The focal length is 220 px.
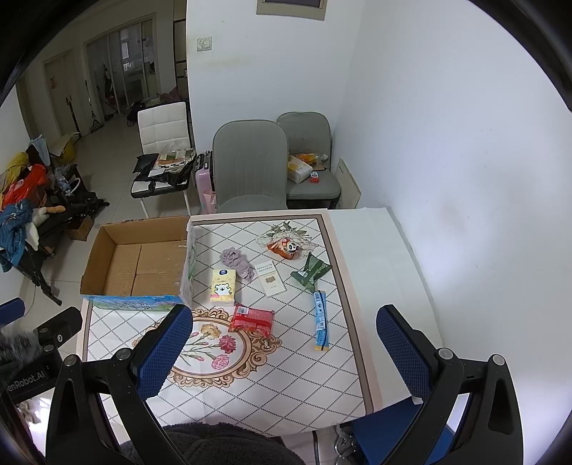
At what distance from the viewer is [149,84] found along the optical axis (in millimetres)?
2652

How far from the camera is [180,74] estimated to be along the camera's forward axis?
259.5 cm

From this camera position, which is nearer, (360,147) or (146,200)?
(360,147)

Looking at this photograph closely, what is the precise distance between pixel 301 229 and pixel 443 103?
661mm

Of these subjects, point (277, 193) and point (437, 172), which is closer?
point (437, 172)

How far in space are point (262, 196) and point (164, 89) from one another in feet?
11.452

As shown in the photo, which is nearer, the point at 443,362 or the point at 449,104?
the point at 443,362

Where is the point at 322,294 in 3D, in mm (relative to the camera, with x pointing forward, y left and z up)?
(605, -111, -145)

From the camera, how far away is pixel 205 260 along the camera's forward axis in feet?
2.075

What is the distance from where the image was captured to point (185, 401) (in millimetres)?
395

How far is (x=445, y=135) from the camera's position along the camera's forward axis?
489 mm

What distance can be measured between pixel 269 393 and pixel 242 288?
0.291m

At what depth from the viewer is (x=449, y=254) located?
545 millimetres

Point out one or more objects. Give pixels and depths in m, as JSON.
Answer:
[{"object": "red packet", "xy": [251, 319], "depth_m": 0.517}, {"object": "empty cardboard box", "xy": [107, 283], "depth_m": 0.529}]

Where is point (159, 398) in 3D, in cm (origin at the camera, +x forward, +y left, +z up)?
(38.3, 30.7, -38.5)

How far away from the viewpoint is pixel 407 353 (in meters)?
0.077

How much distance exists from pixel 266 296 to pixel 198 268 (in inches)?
8.50

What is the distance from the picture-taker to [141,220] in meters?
0.562
